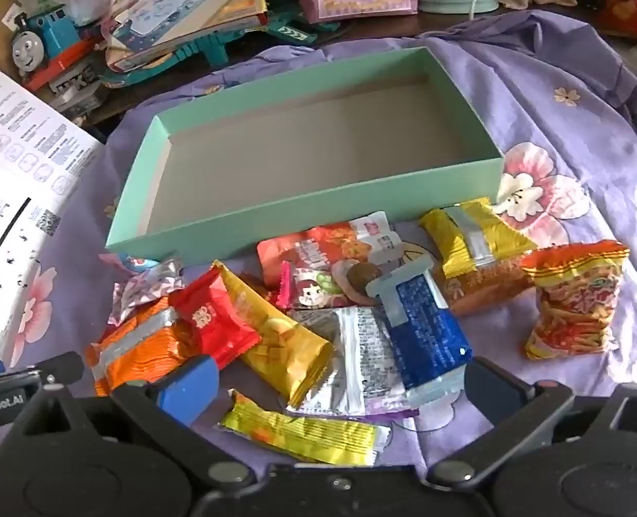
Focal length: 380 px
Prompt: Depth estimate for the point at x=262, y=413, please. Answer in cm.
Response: Approximately 24.7cm.

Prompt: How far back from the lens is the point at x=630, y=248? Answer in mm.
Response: Approximately 267mm.

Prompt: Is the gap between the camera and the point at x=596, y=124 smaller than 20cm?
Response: No.

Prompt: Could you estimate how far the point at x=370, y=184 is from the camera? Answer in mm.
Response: Approximately 306mm.

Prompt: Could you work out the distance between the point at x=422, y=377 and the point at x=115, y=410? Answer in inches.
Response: Approximately 8.0in.

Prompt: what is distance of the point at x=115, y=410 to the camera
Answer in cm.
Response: Approximately 7.4cm.

